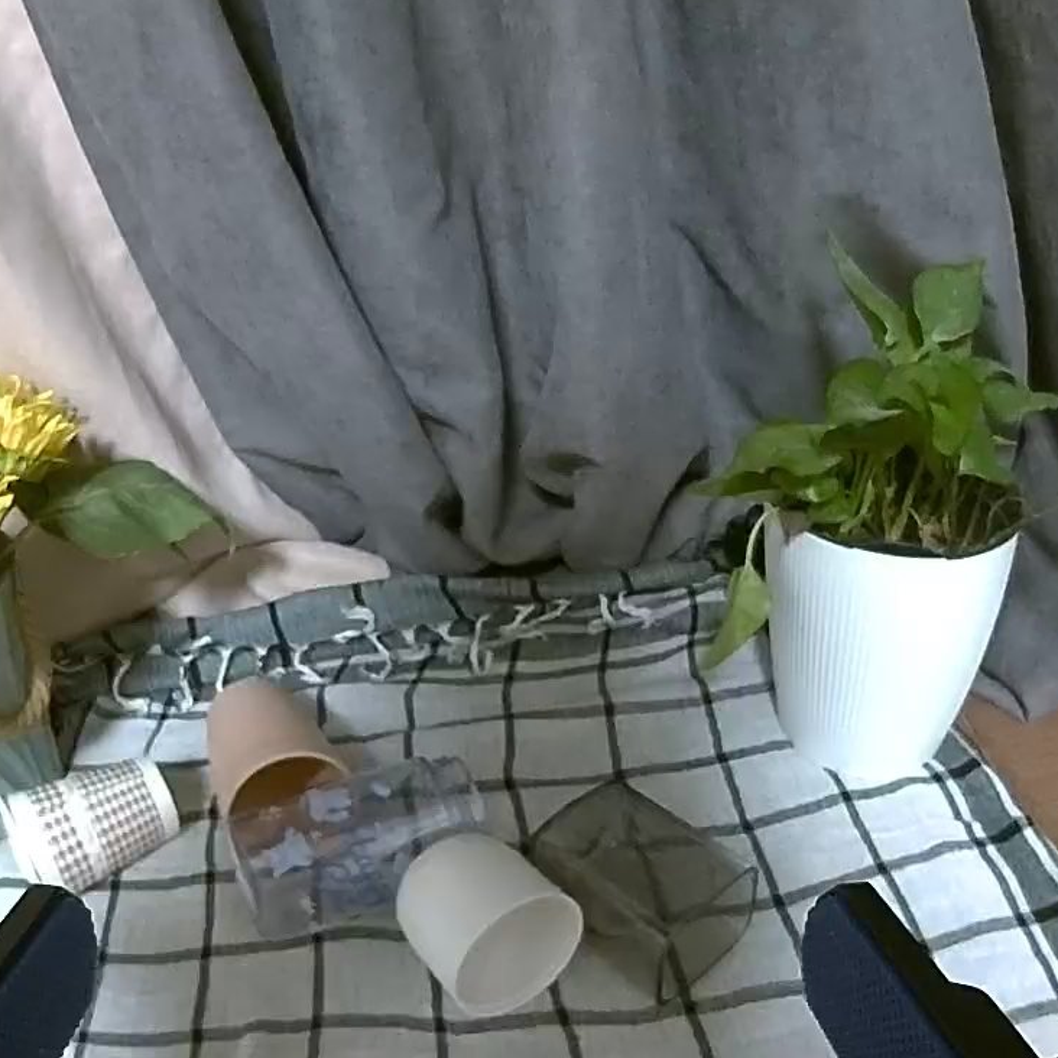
Q: The white cup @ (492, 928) stays put; if you carried the white potted plant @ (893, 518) there, would you move it right or left across the image? Format: JSON
A: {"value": "left"}
Q: Toward the white cup in the image: is the white potted plant moved up or down? Format: JSON
A: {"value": "down"}
Q: Is the white cup too wide to go between the gripper's fingers at their full opening of 0.03 metres? Format: JSON
A: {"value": true}
